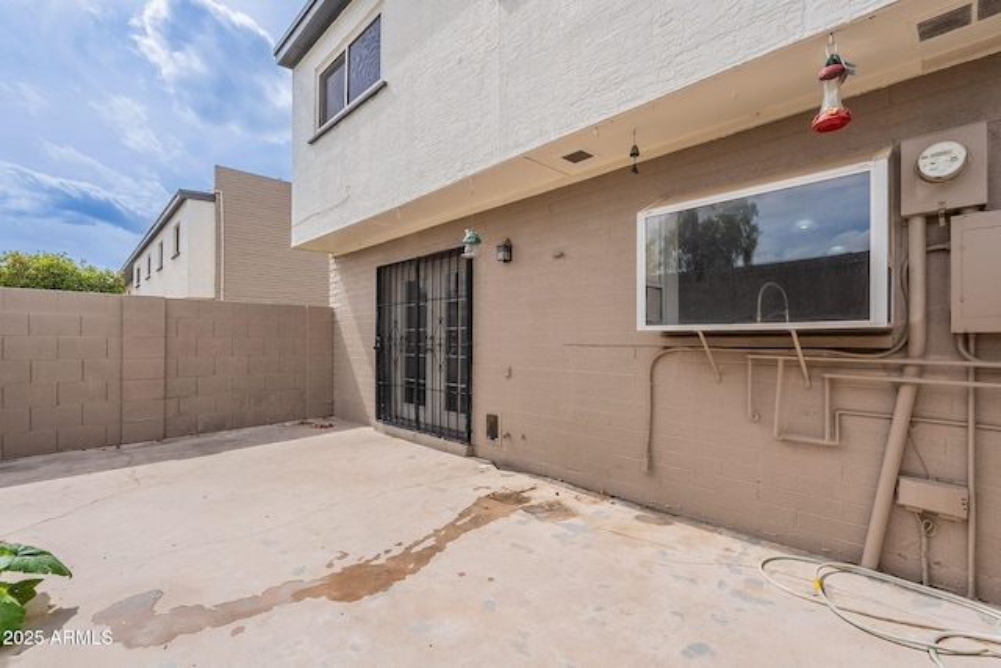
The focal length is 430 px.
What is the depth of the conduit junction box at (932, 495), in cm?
219.7
